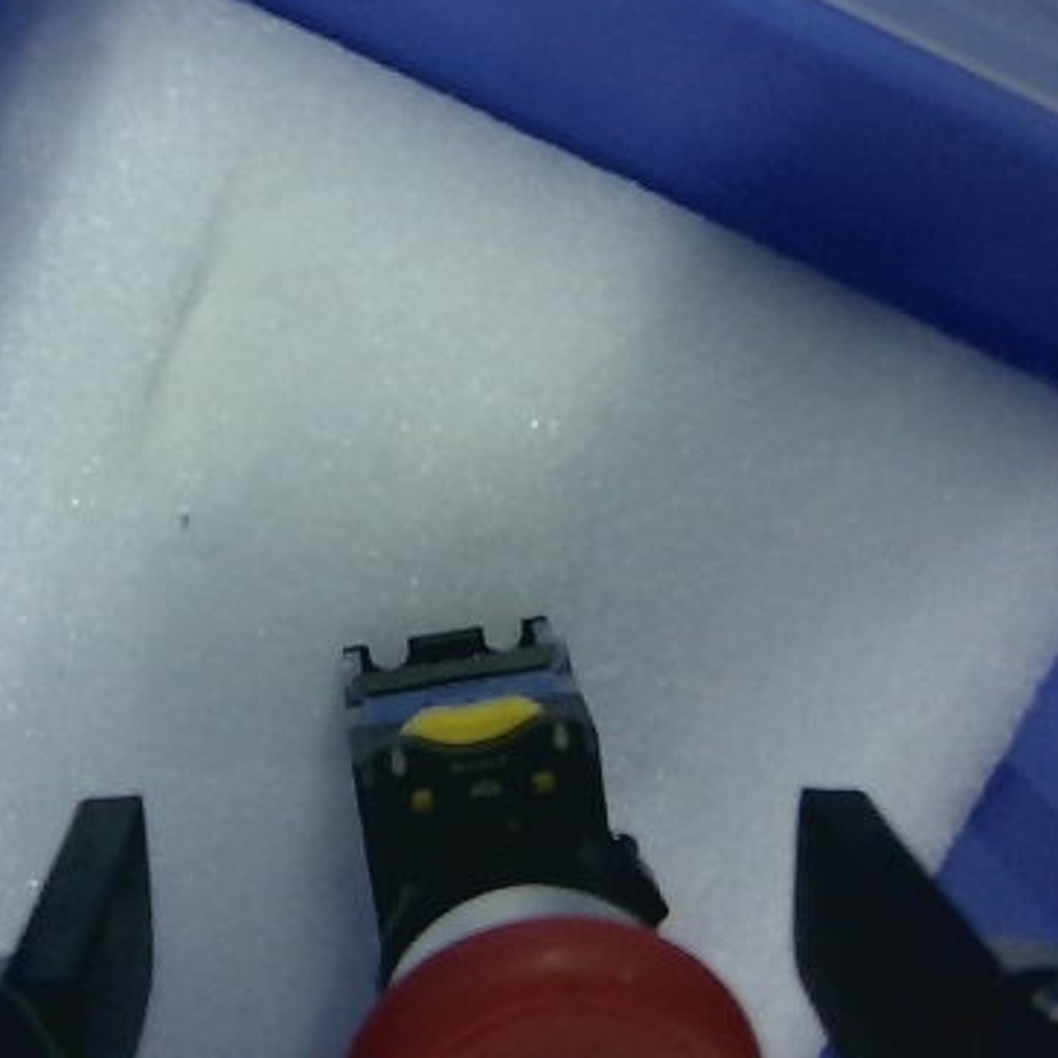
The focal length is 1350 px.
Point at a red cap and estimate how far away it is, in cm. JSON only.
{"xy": [547, 986], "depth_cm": 11.3}
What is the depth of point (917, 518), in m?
0.188
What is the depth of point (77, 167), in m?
0.182
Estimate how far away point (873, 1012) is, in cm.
12.6
